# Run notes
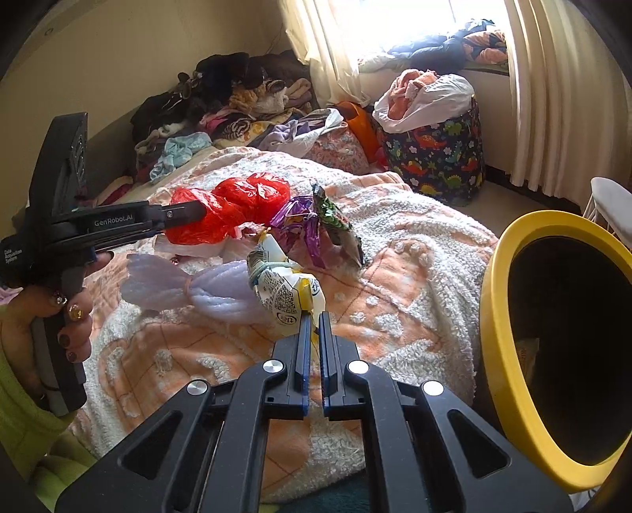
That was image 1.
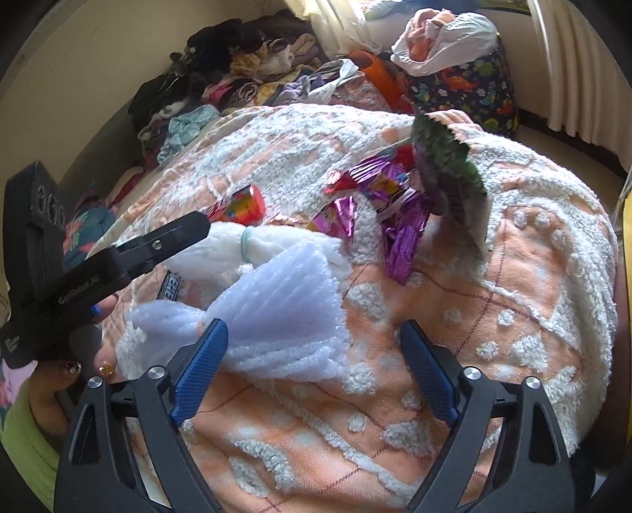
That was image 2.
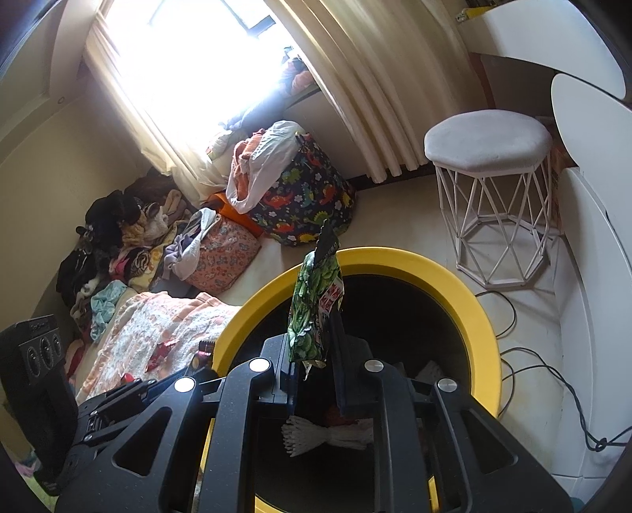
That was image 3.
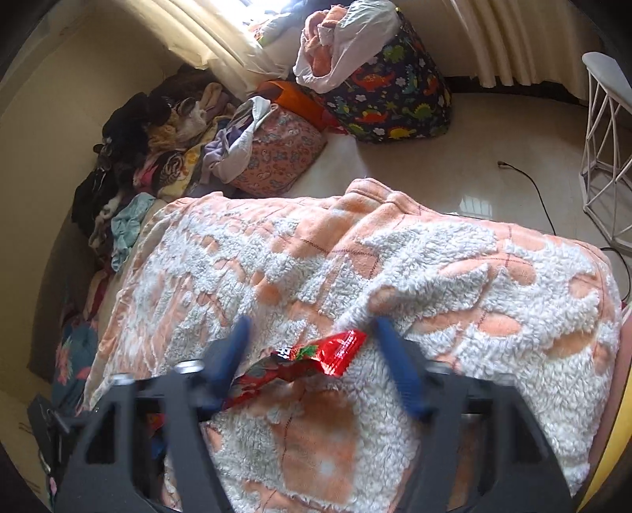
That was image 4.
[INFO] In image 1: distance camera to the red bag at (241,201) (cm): 21.0
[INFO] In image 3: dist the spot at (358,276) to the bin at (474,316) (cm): 12.9
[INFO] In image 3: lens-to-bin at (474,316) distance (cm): 13.4
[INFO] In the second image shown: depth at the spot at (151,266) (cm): 10.6
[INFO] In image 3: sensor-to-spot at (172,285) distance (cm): 147.8
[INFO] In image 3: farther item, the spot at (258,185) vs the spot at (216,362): spot at (258,185)
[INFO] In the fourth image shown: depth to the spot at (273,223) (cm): 21.8
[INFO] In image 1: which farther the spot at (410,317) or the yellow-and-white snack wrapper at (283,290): spot at (410,317)
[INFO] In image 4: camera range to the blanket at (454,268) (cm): 10.8
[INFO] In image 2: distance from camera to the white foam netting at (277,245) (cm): 13.2
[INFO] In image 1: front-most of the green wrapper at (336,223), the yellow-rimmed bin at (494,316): yellow-rimmed bin
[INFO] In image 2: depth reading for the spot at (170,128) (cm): 100.5
